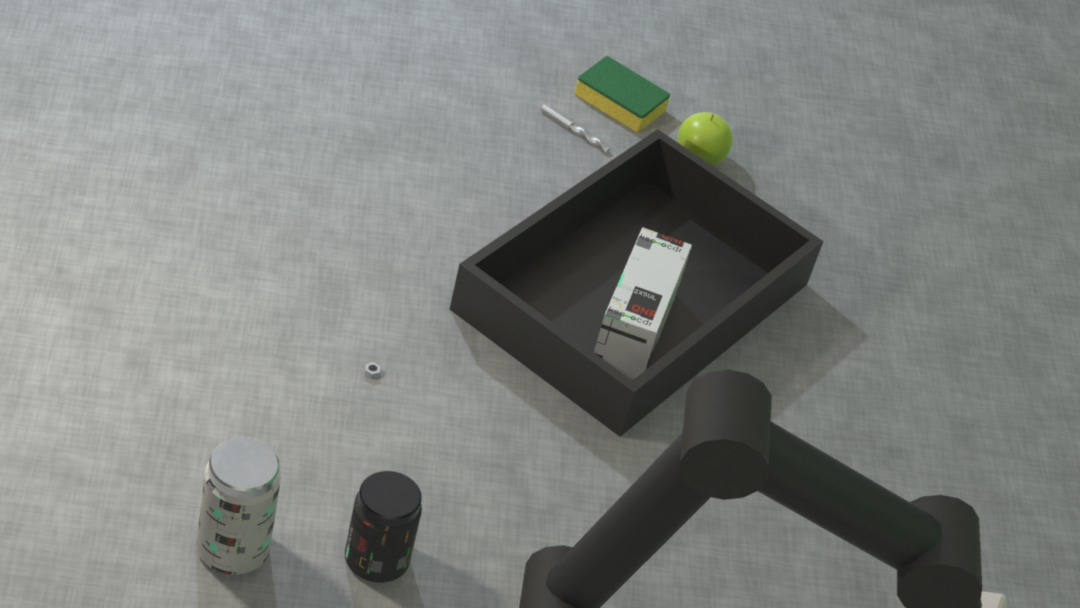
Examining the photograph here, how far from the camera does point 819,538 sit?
7.906ft

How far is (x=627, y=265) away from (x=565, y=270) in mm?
122

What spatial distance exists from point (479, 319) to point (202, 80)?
521 millimetres

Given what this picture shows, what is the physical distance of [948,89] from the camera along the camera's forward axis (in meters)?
3.04

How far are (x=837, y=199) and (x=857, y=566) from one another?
0.61 metres

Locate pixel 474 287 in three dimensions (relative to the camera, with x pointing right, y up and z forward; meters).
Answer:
(-0.076, 0.019, 2.505)

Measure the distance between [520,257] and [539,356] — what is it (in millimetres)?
162

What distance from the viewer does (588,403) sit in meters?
2.47

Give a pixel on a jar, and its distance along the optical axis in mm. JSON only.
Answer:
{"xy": [238, 505], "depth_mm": 2144}

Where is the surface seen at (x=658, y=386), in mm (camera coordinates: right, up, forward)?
(134, -94, 2466)

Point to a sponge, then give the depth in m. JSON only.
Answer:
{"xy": [622, 93], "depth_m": 2.850}

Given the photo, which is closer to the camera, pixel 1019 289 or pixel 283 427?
pixel 283 427

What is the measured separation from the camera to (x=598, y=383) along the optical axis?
2.44m

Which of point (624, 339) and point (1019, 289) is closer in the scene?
point (624, 339)

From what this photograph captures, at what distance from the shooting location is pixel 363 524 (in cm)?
219.5

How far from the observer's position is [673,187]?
275.3 centimetres

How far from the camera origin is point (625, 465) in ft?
7.98

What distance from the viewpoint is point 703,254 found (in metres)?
2.70

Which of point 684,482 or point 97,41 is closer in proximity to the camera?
point 684,482
